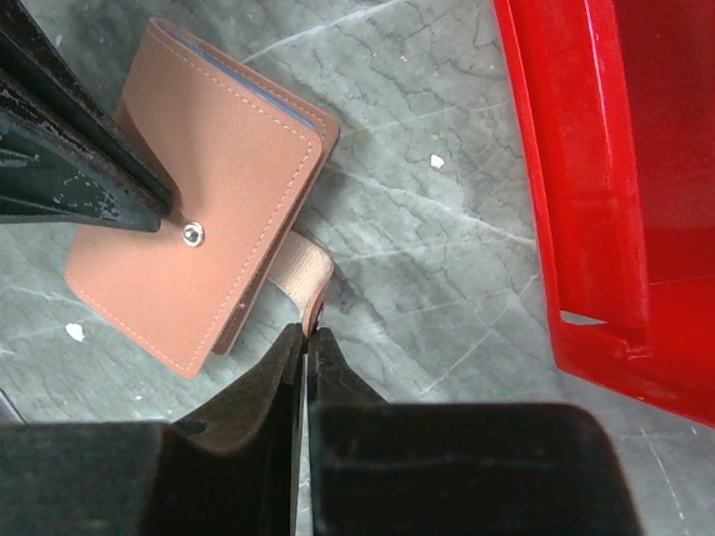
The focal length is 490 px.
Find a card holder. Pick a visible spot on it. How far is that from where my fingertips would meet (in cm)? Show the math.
Where the fingertips would meet: at (317, 330), depth ≈ 14.9 cm
Card holder: at (241, 146), depth ≈ 15.3 cm
Ahead = object depth − fingertip depth = 15.3 − 14.9 = 0.4 cm
Right of the fingertips ≈ -2.4 cm
Down from the fingertips ≈ -5.7 cm
Total distance = √(ahead² + right² + down²) = √(0.4² + (-2.4)² + (-5.7)²) = 6.2 cm
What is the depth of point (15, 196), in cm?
15.0
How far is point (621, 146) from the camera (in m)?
0.098
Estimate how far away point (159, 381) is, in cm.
22.0
